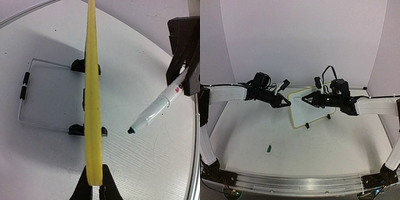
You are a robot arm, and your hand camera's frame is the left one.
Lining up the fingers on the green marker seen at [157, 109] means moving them 3.5 cm right and 4.7 cm up.
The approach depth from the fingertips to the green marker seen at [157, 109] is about 0.5 cm.
